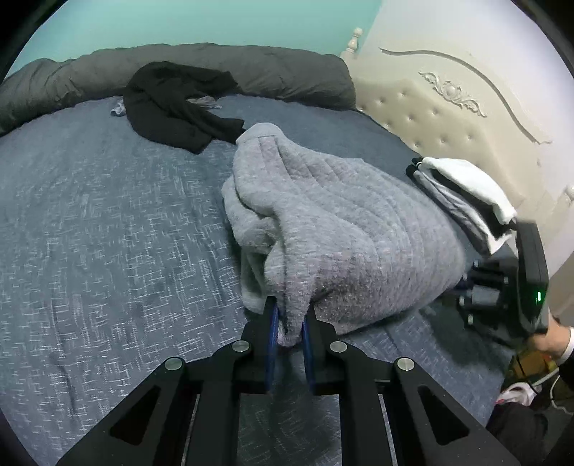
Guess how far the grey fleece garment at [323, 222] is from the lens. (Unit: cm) 12.0 cm
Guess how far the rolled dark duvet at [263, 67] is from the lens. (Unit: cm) 67.6 cm
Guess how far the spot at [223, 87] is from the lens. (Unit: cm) 60.8 cm
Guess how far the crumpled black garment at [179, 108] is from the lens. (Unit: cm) 38.6 cm
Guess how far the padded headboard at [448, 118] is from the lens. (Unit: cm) 66.2 cm
